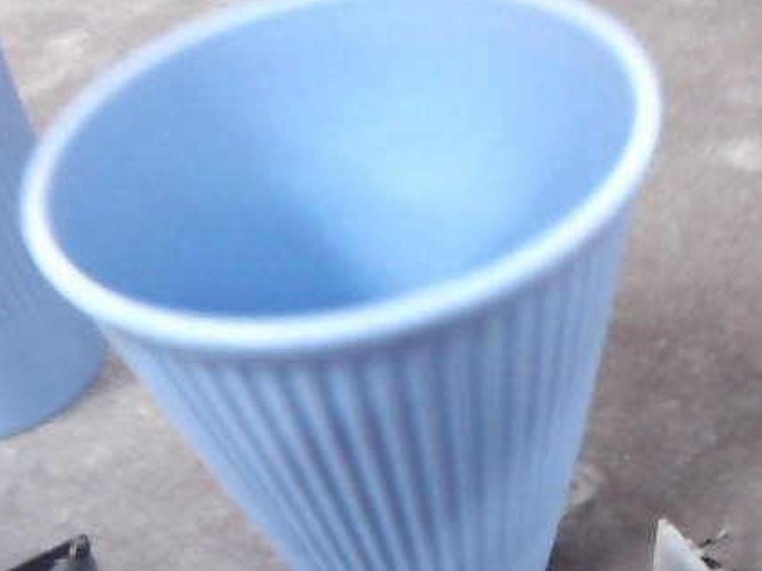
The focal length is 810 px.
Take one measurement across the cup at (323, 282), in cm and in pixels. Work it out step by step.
True size ≈ 7.9 cm
Edges: (22, 207), (600, 351)
Size in pixels = √((600 - 22)² + (351 - 207)²) = 596 px
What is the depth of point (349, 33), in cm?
13.7
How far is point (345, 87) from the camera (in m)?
0.14
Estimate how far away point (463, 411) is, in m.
0.10
